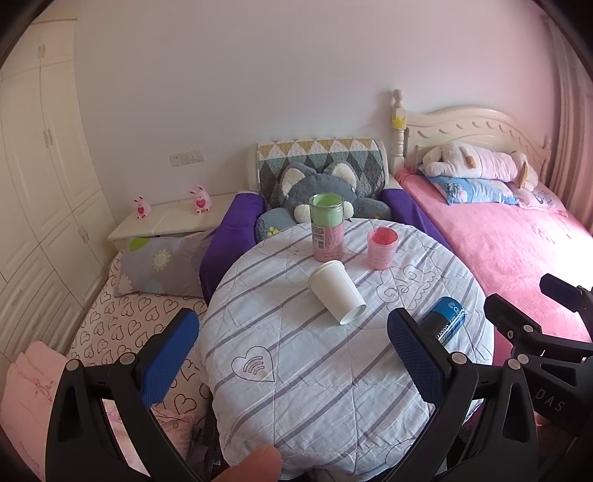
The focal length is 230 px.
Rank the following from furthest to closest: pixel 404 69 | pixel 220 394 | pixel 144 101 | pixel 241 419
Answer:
pixel 144 101 → pixel 404 69 → pixel 220 394 → pixel 241 419

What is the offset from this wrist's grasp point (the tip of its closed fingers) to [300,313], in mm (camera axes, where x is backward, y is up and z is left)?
(-258, -86, -16)

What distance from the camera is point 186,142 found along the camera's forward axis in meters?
1.26

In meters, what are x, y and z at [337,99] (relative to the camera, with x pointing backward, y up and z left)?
(-1.085, 0.818, -0.261)

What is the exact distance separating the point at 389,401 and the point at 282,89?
1.38m

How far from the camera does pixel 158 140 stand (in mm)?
1243

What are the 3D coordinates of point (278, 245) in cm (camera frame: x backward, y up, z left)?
(-55.2, -0.3, 3.1)

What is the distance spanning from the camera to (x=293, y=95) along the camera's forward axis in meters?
1.09

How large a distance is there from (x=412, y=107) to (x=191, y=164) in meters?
1.45

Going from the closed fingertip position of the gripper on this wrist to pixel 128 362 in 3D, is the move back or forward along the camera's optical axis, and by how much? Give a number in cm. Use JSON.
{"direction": "back", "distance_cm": 6.9}

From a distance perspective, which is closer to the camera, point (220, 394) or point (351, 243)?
point (220, 394)

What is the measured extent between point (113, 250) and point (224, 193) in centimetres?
120.9

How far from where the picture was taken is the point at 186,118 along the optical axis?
116.6cm

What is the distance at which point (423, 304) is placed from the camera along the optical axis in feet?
1.19

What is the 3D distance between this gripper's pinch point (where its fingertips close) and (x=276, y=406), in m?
0.23

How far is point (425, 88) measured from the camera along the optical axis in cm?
96.3

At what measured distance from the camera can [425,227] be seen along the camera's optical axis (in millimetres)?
783

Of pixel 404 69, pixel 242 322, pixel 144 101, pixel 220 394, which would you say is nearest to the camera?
pixel 220 394

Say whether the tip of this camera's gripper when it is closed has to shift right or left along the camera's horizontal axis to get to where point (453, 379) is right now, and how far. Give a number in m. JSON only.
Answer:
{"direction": "right", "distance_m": 0.057}

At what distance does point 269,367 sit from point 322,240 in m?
0.26

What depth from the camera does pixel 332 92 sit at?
1064 millimetres

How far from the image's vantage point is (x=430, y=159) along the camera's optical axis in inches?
42.23

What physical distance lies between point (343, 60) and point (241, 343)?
1.38 metres

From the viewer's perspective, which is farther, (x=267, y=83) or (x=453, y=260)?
(x=267, y=83)

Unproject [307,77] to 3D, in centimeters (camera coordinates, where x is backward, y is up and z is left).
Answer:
(-102.4, 92.5, -9.0)

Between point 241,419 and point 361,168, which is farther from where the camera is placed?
point 361,168

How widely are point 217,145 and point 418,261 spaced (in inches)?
50.62
